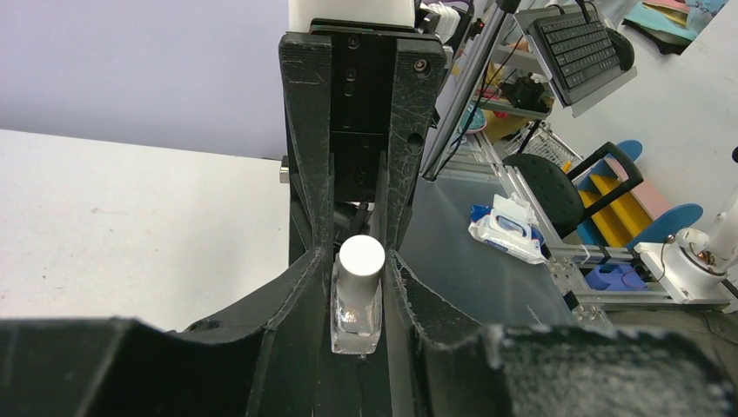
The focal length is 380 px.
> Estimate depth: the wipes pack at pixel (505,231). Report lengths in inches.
30.8 inches
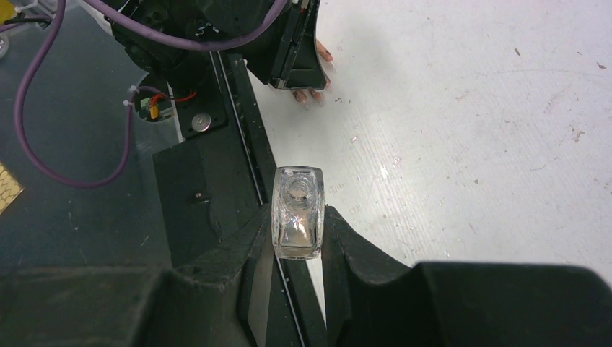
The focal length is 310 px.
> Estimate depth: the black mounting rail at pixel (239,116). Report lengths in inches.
17.7 inches
